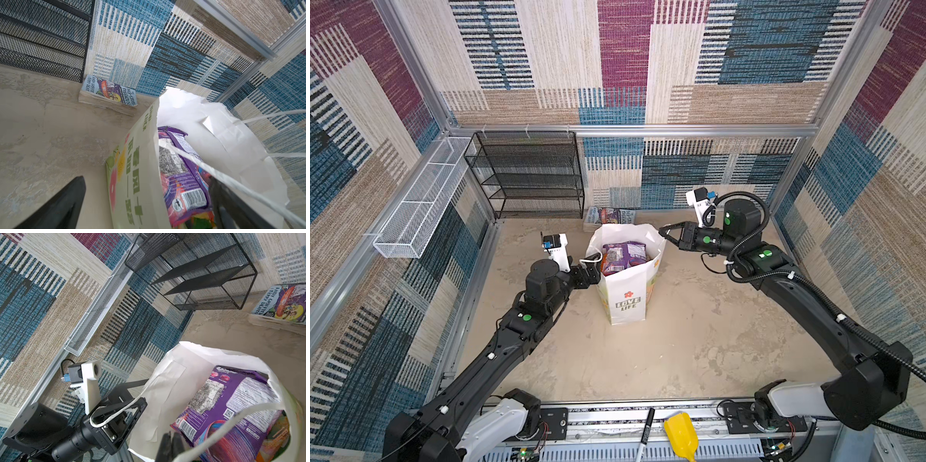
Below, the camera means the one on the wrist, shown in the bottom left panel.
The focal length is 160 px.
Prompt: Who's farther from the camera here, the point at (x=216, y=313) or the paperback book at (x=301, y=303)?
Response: the point at (x=216, y=313)

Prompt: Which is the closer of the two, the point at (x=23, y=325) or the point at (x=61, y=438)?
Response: the point at (x=61, y=438)

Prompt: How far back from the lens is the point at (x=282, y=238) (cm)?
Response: ~36.5 centimetres

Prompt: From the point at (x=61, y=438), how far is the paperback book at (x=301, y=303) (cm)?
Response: ~59.3 centimetres

